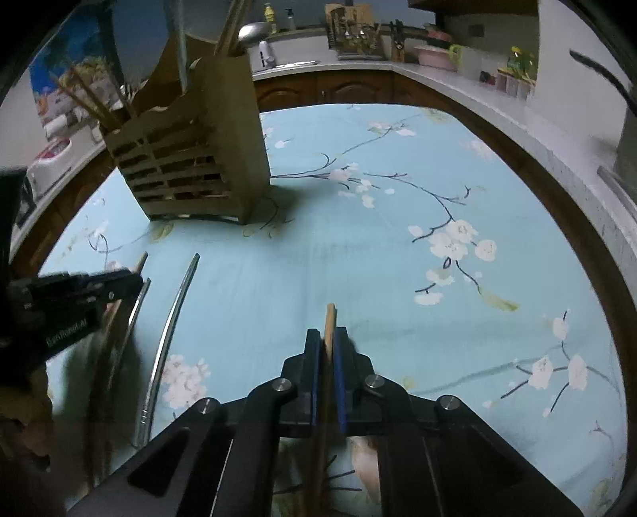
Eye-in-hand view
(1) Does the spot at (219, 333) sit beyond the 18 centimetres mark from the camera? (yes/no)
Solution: no
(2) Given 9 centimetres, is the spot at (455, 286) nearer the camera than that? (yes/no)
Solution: no
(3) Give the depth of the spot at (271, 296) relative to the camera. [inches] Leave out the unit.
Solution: 5.8
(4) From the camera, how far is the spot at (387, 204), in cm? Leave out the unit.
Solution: 19.1
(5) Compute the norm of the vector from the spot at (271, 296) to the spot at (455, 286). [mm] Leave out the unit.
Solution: 115
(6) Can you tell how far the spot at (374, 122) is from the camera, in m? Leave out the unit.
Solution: 0.323
